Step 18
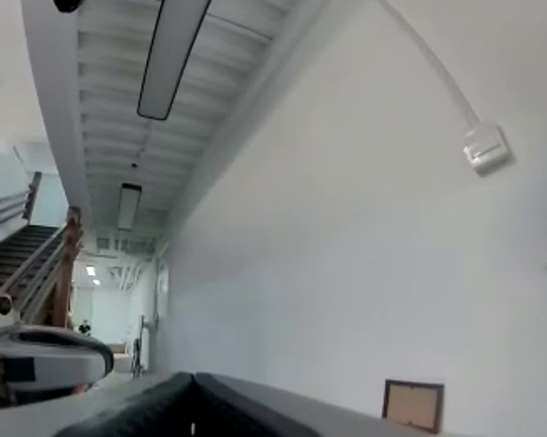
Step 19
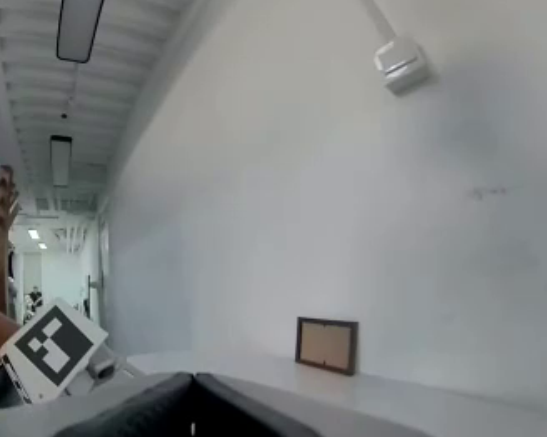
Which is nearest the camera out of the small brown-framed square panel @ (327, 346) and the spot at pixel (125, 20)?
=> Of the two, the small brown-framed square panel @ (327, 346) and the spot at pixel (125, 20), the one nearest the camera is the small brown-framed square panel @ (327, 346).
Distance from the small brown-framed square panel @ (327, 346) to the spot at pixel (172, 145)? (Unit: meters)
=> A string stretched from the spot at pixel (172, 145) to the small brown-framed square panel @ (327, 346) would measure 1.26 m.
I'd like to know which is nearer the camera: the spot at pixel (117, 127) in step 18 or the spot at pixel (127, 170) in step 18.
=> Comparing the spot at pixel (117, 127) in step 18 and the spot at pixel (127, 170) in step 18, the smaller distance from the camera belongs to the spot at pixel (117, 127) in step 18.
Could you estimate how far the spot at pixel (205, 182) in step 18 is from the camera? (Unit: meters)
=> The estimated depth of the spot at pixel (205, 182) in step 18 from the camera is 2.31 m.
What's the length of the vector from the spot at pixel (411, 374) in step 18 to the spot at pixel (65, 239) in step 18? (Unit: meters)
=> Straight-line distance, the spot at pixel (411, 374) in step 18 to the spot at pixel (65, 239) in step 18: 3.33 m.
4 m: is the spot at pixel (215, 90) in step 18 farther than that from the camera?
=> No.
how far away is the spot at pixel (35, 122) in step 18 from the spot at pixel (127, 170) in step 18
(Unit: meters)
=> Measured point to point, the spot at pixel (127, 170) in step 18 and the spot at pixel (35, 122) in step 18 are 1.74 m apart.
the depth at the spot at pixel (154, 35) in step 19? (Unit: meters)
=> The camera is separated from the spot at pixel (154, 35) in step 19 by 1.49 m.
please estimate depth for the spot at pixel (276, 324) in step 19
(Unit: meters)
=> From the lens, the spot at pixel (276, 324) in step 19 is about 0.69 m away.
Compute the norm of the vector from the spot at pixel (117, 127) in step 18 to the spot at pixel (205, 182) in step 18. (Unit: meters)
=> Measured point to point, the spot at pixel (117, 127) in step 18 and the spot at pixel (205, 182) in step 18 are 0.98 m apart.
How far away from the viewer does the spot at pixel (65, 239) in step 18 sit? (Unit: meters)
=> The spot at pixel (65, 239) in step 18 appears at a camera distance of 2.32 m.
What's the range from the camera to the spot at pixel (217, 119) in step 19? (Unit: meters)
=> The depth of the spot at pixel (217, 119) in step 19 is 1.00 m.
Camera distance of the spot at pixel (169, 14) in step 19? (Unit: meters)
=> The spot at pixel (169, 14) in step 19 lies at roughly 1.37 m from the camera.
